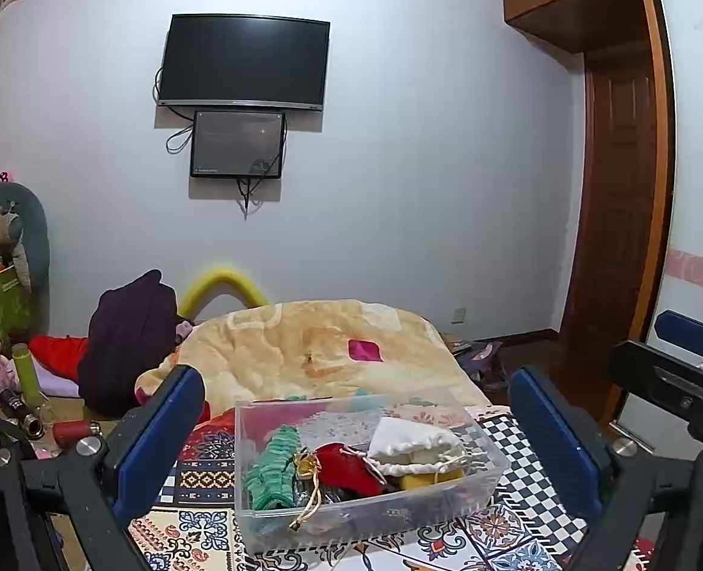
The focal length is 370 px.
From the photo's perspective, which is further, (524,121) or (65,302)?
(524,121)

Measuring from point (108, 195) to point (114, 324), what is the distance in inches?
33.95

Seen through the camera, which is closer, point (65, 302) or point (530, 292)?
point (65, 302)

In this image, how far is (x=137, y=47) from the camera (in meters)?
1.199

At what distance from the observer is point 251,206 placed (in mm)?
1577

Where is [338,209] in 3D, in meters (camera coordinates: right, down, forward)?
(-0.059, -0.353, 1.696)

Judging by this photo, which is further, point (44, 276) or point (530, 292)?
point (530, 292)

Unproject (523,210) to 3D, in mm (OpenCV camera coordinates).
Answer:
(1036, -439, 2016)

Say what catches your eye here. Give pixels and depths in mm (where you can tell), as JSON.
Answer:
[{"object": "dark garment", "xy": [129, 338], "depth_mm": 802}, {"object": "beige blanket", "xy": [322, 344], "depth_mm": 915}, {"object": "white drawstring pouch", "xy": [412, 443], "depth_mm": 327}, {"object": "clear plastic box", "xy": [262, 512]}, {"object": "red pouch", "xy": [349, 467], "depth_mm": 316}]

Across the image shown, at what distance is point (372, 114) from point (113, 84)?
1246 millimetres

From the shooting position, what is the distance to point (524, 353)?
7.099 feet

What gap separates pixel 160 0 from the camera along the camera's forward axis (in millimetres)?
1152

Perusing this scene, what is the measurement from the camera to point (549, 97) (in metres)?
1.868

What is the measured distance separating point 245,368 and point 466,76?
178.9 centimetres

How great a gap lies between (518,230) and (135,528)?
87.83 inches

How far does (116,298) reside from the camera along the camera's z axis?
0.933m

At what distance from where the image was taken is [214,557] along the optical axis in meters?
0.258

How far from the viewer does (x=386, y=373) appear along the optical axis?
820 millimetres
